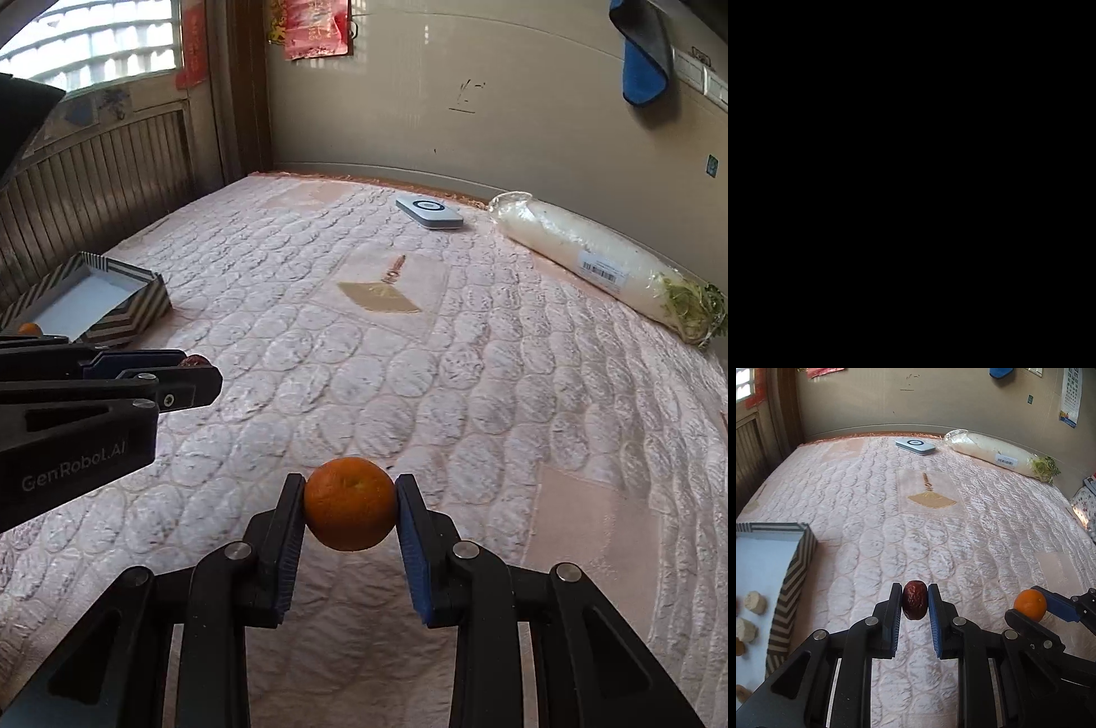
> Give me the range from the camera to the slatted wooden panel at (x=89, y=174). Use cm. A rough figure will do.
Roughly 39 cm.
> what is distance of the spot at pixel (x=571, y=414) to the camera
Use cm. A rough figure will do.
Roughly 20 cm.
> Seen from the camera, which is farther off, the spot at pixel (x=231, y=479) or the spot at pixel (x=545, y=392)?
The spot at pixel (x=545, y=392).
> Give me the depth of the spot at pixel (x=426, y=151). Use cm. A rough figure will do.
Roughly 64 cm.
